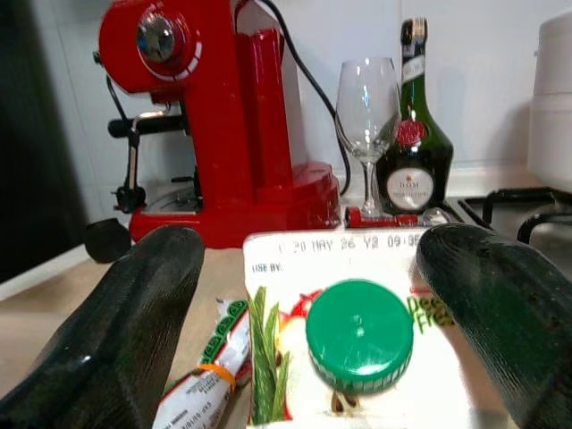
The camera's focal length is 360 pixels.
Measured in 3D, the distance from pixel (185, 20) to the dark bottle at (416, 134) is 28.2 centimeters.
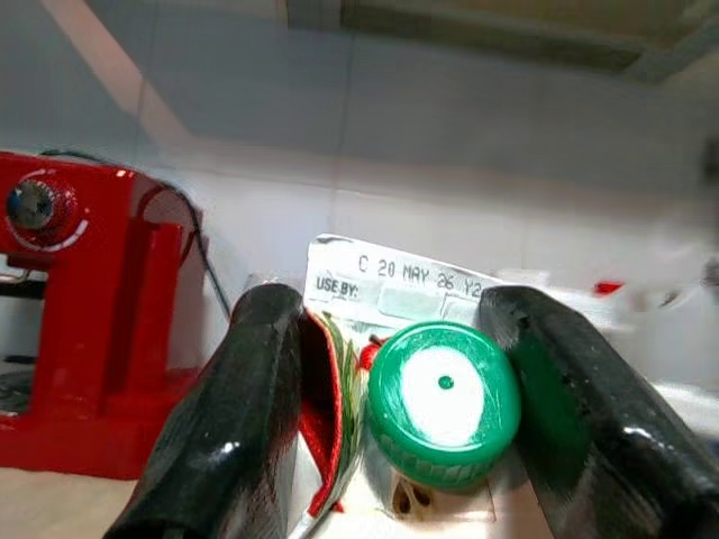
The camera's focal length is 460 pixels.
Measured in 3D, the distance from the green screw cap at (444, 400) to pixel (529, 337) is 1.8 centimeters.
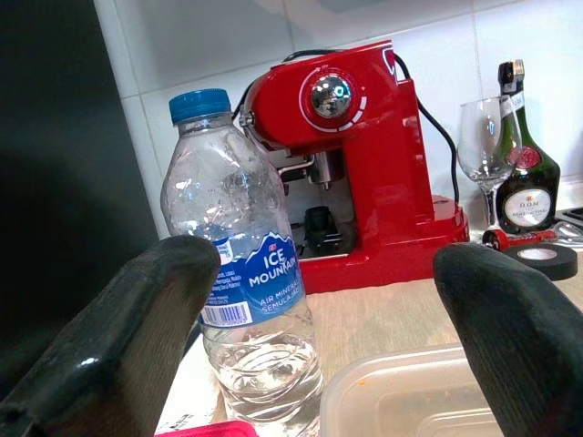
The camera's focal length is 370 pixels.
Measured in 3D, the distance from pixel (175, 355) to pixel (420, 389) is 13.9 centimeters.
